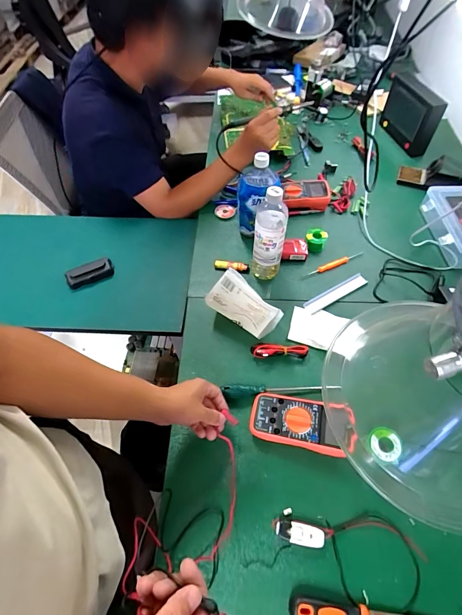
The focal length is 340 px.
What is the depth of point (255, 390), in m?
0.625
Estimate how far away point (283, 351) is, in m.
0.662
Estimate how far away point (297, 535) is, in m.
0.508
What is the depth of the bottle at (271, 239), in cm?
70.9
